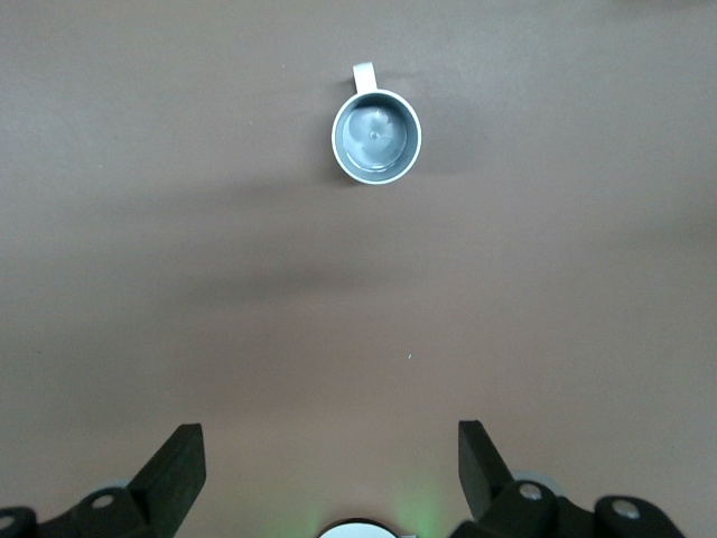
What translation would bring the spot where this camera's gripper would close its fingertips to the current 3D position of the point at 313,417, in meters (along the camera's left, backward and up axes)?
(0.056, -0.440, -0.145)

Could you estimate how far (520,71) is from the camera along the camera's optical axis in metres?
0.459

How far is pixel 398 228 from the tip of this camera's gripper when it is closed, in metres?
0.374

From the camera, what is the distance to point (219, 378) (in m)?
0.588

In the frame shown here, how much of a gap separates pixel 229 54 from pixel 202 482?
1.459 feet

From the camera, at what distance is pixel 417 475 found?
24.90 inches

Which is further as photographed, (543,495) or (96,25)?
(96,25)

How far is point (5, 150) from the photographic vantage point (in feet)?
1.636

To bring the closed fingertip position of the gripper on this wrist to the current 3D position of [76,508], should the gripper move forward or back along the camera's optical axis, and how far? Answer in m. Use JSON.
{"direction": "back", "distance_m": 0.061}

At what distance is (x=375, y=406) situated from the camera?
1.956 ft

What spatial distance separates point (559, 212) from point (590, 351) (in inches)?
7.66

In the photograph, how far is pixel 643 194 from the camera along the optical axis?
496 mm

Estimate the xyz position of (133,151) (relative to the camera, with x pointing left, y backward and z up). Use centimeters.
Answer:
(26.2, -49.6, 13.7)

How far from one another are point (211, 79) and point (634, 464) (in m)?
0.754

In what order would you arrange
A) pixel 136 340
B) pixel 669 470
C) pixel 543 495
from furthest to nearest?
1. pixel 669 470
2. pixel 136 340
3. pixel 543 495

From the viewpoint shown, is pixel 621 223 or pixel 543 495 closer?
pixel 543 495

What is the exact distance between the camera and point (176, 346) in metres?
0.575

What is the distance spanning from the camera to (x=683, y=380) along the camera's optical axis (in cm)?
57.2

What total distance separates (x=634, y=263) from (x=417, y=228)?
269 mm

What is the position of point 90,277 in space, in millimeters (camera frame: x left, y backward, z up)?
(345, -547, -8)

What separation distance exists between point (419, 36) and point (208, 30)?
0.222m

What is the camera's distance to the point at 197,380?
59.1 centimetres

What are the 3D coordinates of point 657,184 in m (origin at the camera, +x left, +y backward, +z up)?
(-0.339, -0.492, 0.099)

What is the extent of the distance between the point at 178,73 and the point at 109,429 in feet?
1.635

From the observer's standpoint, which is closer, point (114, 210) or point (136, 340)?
point (114, 210)

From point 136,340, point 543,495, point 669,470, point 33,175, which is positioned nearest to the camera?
point 543,495

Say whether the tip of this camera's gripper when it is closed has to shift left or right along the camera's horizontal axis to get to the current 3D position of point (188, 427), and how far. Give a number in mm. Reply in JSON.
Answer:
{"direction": "left", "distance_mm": 46}
